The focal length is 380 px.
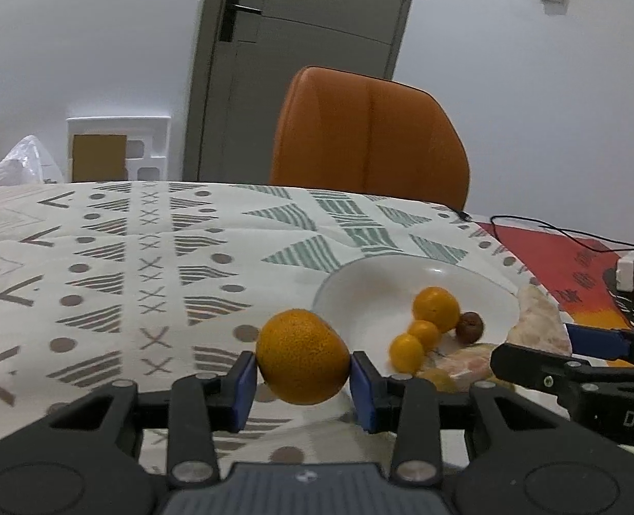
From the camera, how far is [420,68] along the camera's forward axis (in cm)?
143.9

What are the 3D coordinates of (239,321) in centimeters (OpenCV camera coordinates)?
(-5.4, 4.5, 25.9)

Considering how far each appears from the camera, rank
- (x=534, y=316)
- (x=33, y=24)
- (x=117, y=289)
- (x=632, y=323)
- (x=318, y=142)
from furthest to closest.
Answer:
(x=33, y=24)
(x=318, y=142)
(x=632, y=323)
(x=117, y=289)
(x=534, y=316)

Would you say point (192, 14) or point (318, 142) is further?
point (192, 14)

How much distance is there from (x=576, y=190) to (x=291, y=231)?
2.810 feet

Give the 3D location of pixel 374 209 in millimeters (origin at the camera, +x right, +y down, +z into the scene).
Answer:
(76, -63, 495)

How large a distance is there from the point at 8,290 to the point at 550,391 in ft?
1.161

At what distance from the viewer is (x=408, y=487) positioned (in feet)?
0.183

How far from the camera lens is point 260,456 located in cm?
18.2

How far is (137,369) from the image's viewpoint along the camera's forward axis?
20.2 cm

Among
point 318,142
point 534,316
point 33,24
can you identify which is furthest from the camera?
point 33,24

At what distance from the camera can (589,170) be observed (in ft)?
2.578

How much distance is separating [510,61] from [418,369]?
1.167m

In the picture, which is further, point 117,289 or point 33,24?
point 33,24

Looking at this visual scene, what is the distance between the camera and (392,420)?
9.6 cm

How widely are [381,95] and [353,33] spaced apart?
0.947 meters

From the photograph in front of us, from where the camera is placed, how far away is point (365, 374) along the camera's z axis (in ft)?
0.389

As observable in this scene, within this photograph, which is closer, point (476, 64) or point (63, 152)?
point (476, 64)

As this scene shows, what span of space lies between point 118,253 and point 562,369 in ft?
1.070

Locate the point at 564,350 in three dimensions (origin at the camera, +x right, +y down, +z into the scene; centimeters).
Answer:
(14.2, 5.1, 18.0)

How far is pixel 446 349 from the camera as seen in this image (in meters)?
0.279

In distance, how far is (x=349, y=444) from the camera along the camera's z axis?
0.646 feet

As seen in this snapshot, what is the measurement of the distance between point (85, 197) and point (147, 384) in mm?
276
